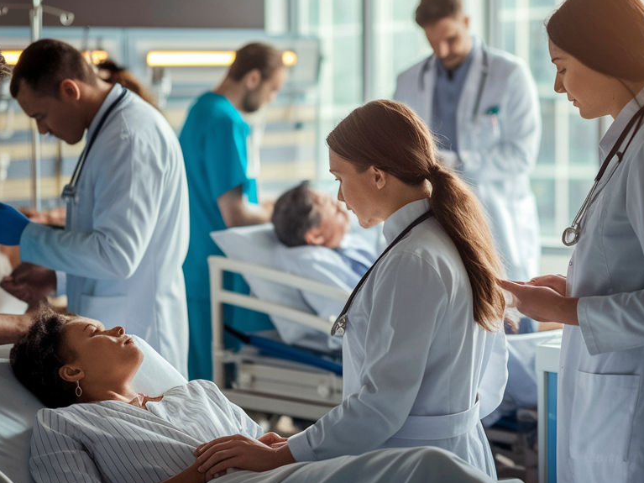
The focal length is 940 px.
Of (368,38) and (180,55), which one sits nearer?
(180,55)

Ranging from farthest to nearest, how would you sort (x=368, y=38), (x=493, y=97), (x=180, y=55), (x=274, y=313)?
(x=368, y=38), (x=180, y=55), (x=493, y=97), (x=274, y=313)

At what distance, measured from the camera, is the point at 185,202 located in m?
2.78

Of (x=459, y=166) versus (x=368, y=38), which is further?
(x=368, y=38)

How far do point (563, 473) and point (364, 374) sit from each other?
49 cm

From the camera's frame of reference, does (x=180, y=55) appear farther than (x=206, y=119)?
Yes

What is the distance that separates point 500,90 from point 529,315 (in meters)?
2.50

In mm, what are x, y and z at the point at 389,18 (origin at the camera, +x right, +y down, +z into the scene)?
(434, -1444, 6034)

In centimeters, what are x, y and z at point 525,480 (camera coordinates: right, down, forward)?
(66, 78, 304)

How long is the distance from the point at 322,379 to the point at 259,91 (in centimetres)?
113

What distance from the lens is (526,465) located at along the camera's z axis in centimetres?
296

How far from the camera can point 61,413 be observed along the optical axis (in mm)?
1994

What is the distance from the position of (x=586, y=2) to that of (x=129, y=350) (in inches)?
49.0

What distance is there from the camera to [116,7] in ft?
23.7

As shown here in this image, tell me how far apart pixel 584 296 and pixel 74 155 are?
365cm

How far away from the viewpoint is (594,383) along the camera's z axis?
174 cm

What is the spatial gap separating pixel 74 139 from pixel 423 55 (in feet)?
11.7

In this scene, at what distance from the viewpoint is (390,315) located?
5.36ft

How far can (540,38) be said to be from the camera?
533cm

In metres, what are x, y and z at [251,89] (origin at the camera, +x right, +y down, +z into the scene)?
(-0.27, -0.58, 3.57)

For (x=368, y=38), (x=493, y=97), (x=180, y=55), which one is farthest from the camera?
(x=368, y=38)

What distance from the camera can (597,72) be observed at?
1.70 m

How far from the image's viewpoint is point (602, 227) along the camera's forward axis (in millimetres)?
1705
